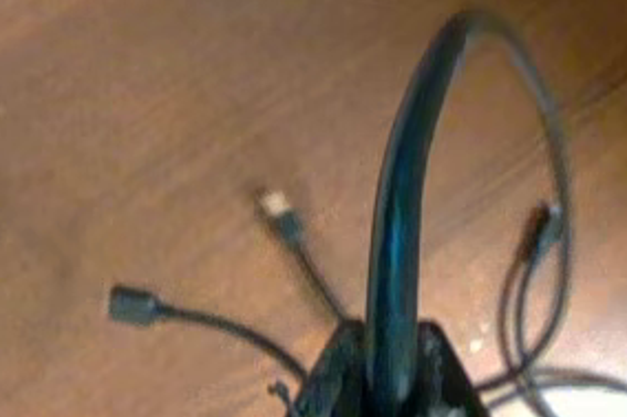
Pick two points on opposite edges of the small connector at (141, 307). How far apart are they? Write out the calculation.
Physical size ~ 3.3 cm
Edge pixels: (110, 300), (163, 312)
Apparent size = sqrt((163 - 110)**2 + (312 - 300)**2) = 54 px
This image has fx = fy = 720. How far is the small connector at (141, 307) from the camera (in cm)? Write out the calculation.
Depth = focal length * physical size / apparent size = 720 * 3.3 / 54 = 44.0 cm
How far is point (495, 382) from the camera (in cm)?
46.4
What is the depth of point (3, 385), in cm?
41.1
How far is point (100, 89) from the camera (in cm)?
46.6
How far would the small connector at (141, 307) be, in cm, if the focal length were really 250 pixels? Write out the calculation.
Depth = focal length * physical size / apparent size = 250 * 3.3 / 54 = 15.3 cm
